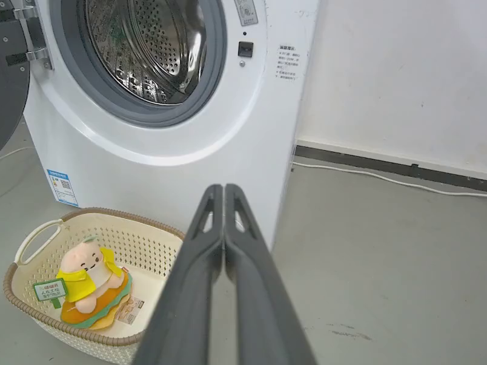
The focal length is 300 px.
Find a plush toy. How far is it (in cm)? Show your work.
Location: (98, 282)
Endpoints: (60, 266), (118, 305)
Span in the image = √((118 − 60)² + (305 − 266)²) = 70 px
True span ≈ 13.3 cm
Depth = focal length × true span ÷ span in the image = 300 × 13.3 ÷ 70 = 57.0 cm
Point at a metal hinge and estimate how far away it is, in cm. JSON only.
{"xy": [28, 14], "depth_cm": 53.2}
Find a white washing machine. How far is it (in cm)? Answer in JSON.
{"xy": [146, 50], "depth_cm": 81.7}
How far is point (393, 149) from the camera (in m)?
0.976
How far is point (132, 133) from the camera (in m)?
0.619
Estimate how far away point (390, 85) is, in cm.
87.5
